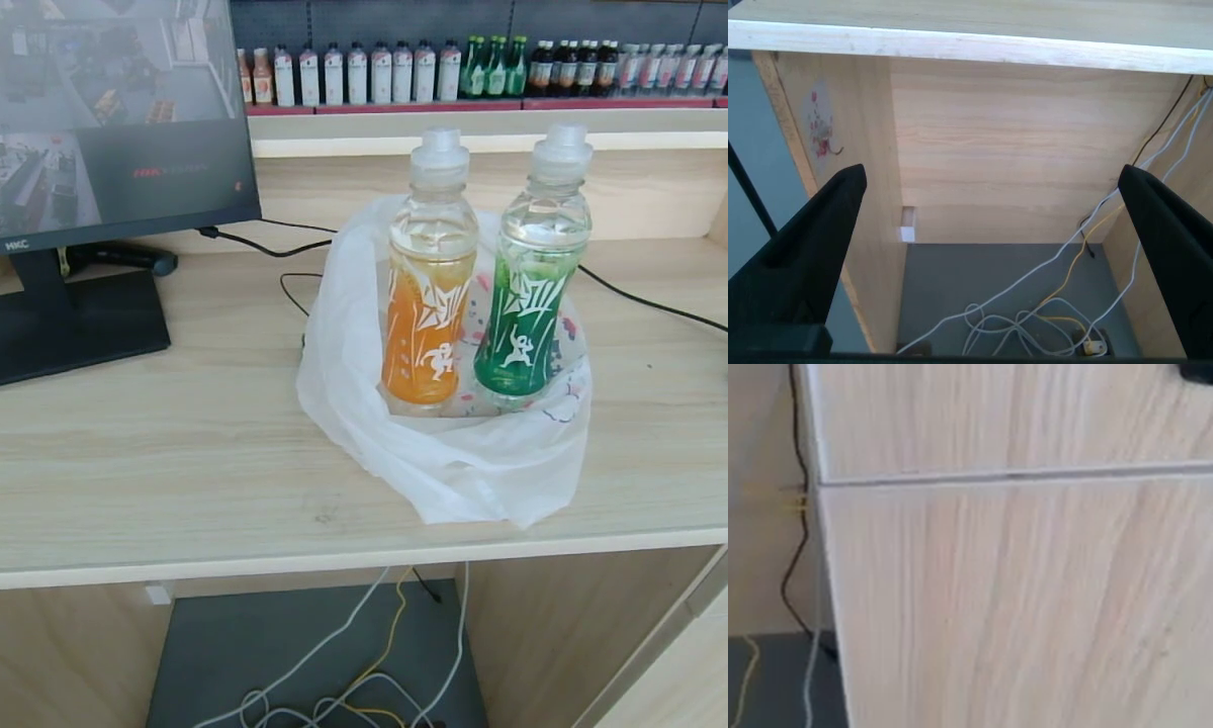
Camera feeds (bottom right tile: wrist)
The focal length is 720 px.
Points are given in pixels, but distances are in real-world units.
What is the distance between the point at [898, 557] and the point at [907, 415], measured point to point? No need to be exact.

11 centimeters

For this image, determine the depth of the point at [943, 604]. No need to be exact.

48 centimeters

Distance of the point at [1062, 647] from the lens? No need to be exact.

54 centimeters

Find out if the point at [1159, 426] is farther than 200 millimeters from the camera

yes

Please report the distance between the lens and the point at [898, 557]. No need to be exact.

43 centimeters

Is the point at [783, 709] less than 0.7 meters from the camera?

no

